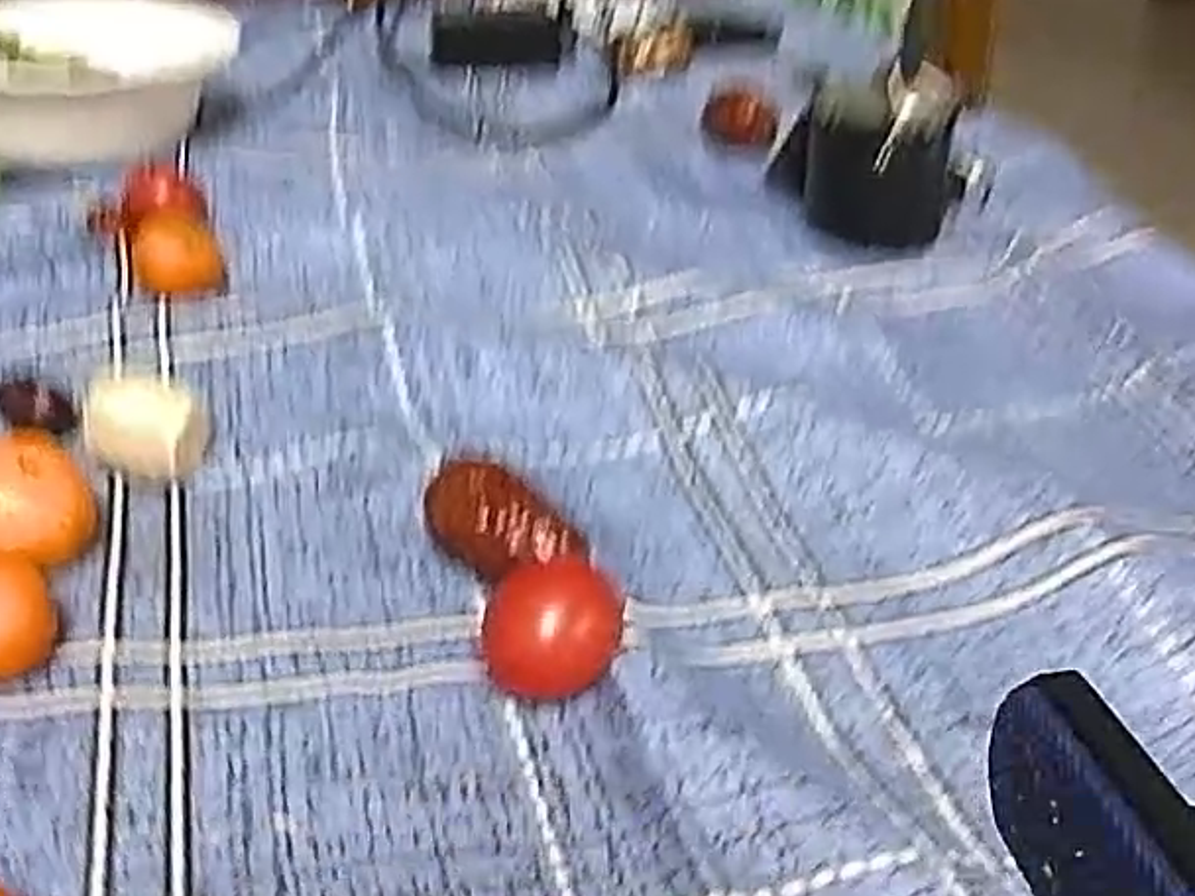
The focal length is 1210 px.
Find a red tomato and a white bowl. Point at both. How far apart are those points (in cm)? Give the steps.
Red tomato: at (557, 616), depth ≈ 24.3 cm
White bowl: at (152, 101), depth ≈ 49.4 cm
Difference across the image ≈ 22.0 cm
Depth difference = 49.4 − 24.3 = 25.1 cm
Total distance = √(difference across the image² + depth difference²) = √(22.0² + 25.1²) = 33.4 cm
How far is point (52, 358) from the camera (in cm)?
37.3
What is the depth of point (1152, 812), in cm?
7.8
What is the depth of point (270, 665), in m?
0.260
